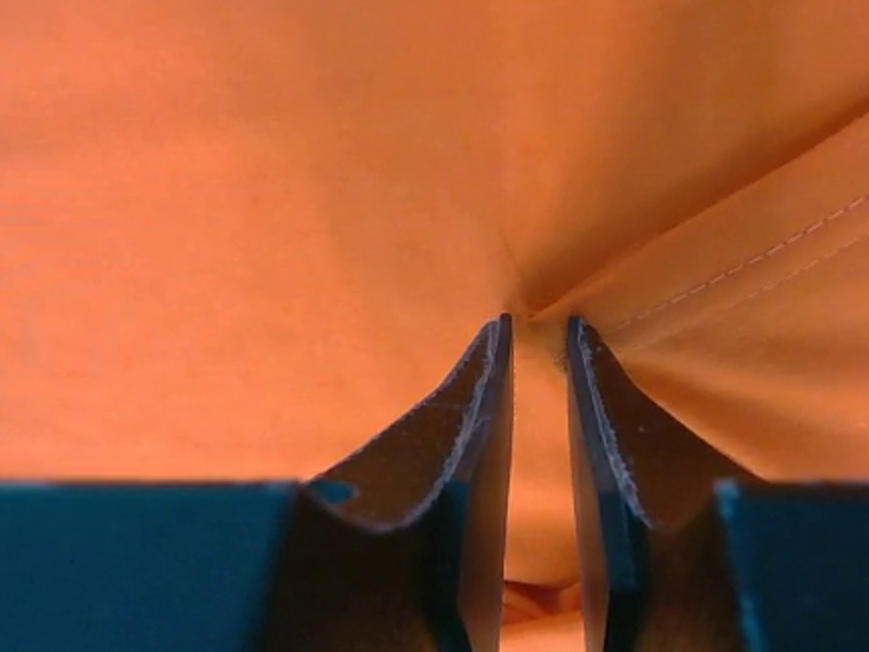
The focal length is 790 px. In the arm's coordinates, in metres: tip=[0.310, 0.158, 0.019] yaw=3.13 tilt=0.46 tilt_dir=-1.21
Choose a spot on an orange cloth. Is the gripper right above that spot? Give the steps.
Orange cloth: pixel (767, 61)
Spot straight below the gripper: (543, 326)
Gap right in the image ≈ 0.037 m
Gap up in the image ≈ 0.053 m
Image right, in the arm's axes = (cos(yaw), sin(yaw)) = (cos(3.13), sin(3.13)) = (-1.000, 0.012)
Image up, in the arm's axes = (-sin(yaw), cos(yaw)) = (-0.012, -1.000)
Move = gap right · image right + gap up · image up = 0.037 · (-1.000, 0.012) + 0.053 · (-0.012, -1.000) = (-0.038, -0.053) m
Target = tip + move = (0.310, 0.158) + (-0.038, -0.053) = (0.272, 0.105) m
Distance to move = √((-0.038)² + (-0.053)²) = 0.065 m
Lined up (within 0.02 m)? 0.065 ≥ 0.02, so no
